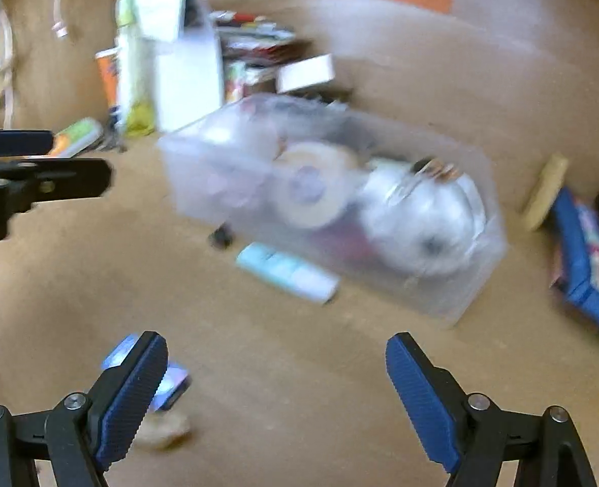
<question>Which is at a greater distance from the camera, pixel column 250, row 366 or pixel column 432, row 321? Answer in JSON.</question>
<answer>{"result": "pixel column 432, row 321"}</answer>
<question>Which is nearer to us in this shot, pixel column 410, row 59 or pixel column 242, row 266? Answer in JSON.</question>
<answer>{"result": "pixel column 242, row 266"}</answer>
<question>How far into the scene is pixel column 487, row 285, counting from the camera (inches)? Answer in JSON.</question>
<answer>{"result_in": 9.4}</answer>
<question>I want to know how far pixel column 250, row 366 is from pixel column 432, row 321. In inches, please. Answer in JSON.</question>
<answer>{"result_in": 5.1}</answer>
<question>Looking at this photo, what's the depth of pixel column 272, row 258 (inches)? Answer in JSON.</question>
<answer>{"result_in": 8.7}</answer>
